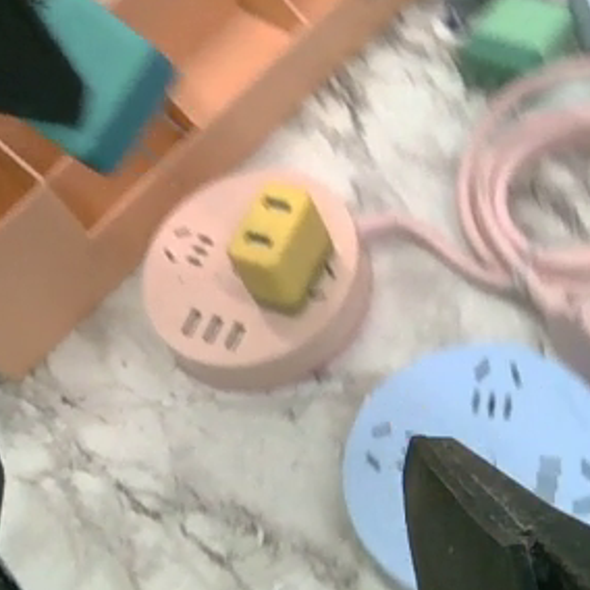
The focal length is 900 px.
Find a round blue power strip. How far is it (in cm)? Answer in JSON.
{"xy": [487, 395], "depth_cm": 36.3}
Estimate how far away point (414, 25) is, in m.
0.500
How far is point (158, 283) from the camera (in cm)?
44.0
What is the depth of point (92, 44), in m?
0.259
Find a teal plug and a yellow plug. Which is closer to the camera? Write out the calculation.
Teal plug: pixel (119, 63), depth ≈ 26.4 cm
Yellow plug: pixel (279, 250), depth ≈ 37.2 cm
Compare the depths: 26.4 < 37.2
Answer: teal plug
